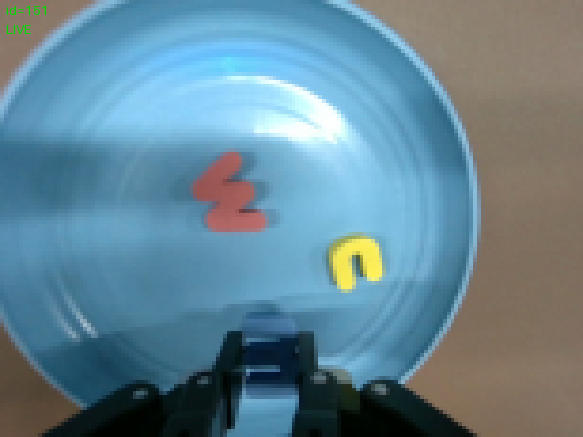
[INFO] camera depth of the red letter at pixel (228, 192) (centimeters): 14.8
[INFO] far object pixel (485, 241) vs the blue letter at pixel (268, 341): pixel (485, 241)
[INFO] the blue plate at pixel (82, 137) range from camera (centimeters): 13.9
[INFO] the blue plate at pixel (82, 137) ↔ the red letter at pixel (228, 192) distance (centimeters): 6.1
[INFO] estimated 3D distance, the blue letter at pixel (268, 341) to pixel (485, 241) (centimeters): 12.1
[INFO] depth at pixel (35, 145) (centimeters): 13.1
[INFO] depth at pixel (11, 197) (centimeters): 13.1
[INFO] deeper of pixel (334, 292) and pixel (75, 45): pixel (334, 292)
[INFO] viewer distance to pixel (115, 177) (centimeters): 14.7
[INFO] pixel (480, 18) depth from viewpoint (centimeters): 15.2
